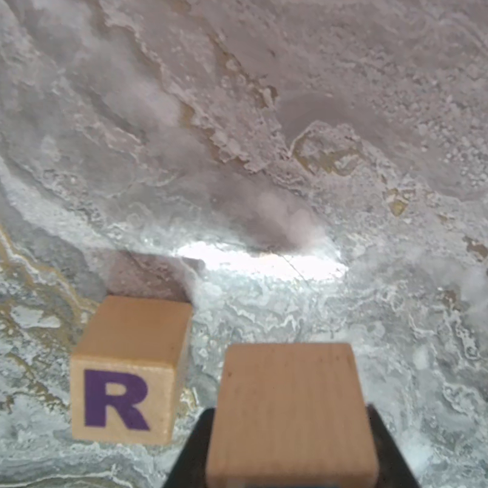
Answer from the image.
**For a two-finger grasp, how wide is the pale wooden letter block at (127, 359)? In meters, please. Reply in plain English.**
My estimate is 0.031m.

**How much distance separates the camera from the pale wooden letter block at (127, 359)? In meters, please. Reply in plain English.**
Roughly 0.115m from the viewpoint.

